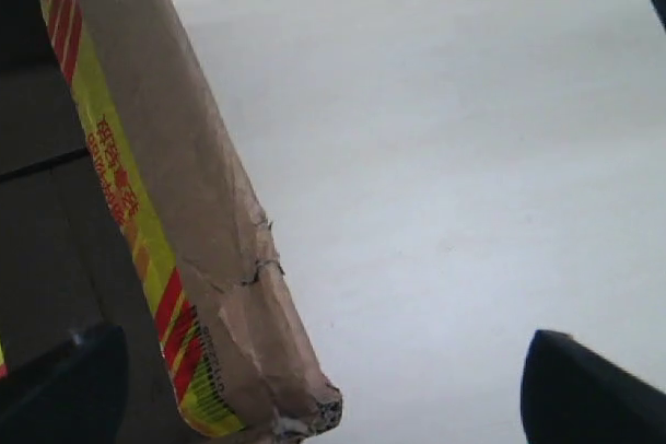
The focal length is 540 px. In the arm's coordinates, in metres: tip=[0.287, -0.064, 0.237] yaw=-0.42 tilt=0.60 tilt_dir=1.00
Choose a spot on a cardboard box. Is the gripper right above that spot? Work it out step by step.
Cardboard box: at (218, 220)
Where the gripper would land: (296, 384)
Error right in the image ≈ -0.030 m
Error up in the image ≈ 0.058 m
Image right, in the arm's axes = (cos(yaw), sin(yaw)) = (cos(-0.42), sin(-0.42)) = (0.913, -0.408)
Image up, in the arm's axes = (-sin(yaw), cos(yaw)) = (0.408, 0.913)
Move = error right × image right + error up × image up = -0.030 × (0.913, -0.408) + 0.058 × (0.408, 0.913) = (-0.004, 0.065) m
Goal = tip + move = (0.287, -0.064) + (-0.004, 0.065) = (0.283, 0.001) m
Distance to move = √((-0.004)² + 0.065²) = 0.065 m
Lined up (within 0.02 m)? 0.065 ≥ 0.02, so no
